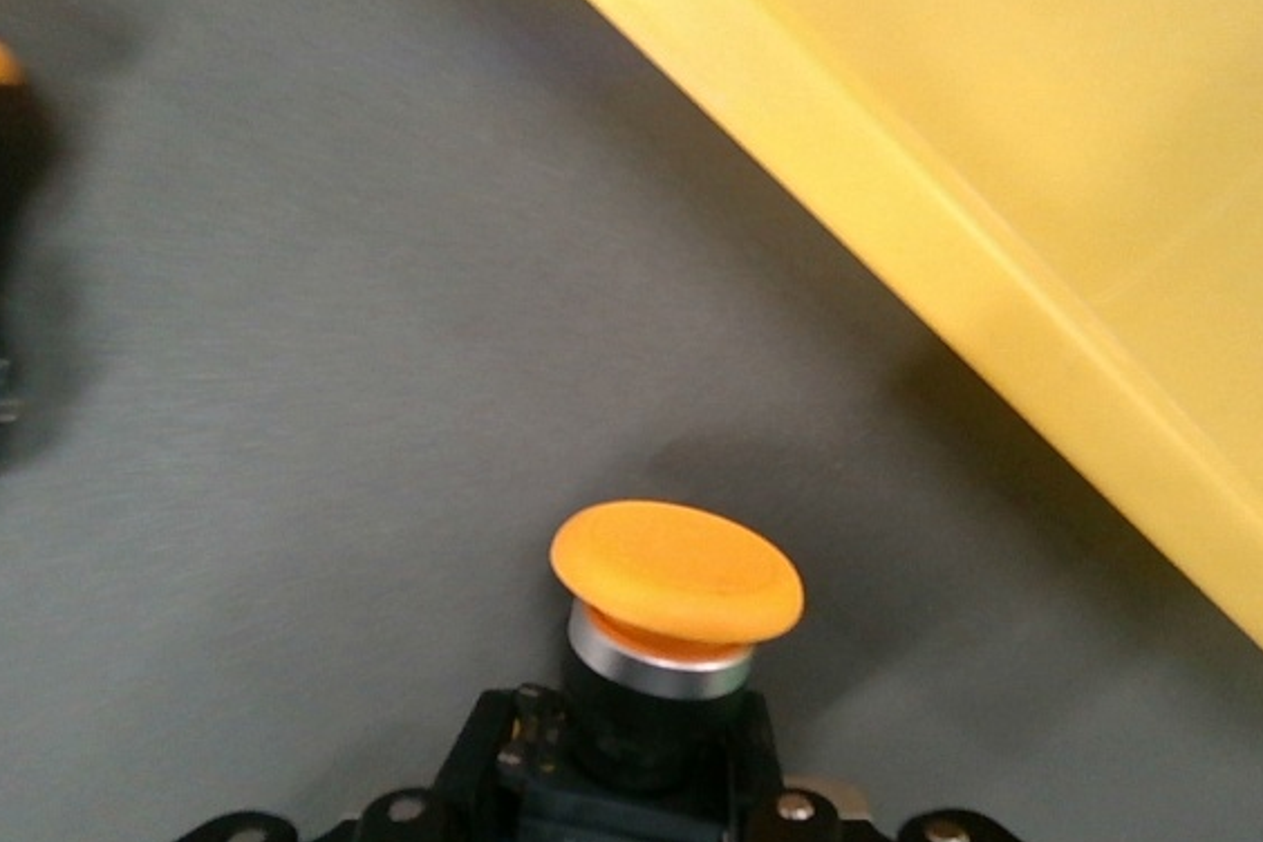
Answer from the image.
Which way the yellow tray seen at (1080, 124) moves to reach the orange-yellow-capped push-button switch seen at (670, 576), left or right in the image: left.
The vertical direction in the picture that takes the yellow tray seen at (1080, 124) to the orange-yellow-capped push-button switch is down.
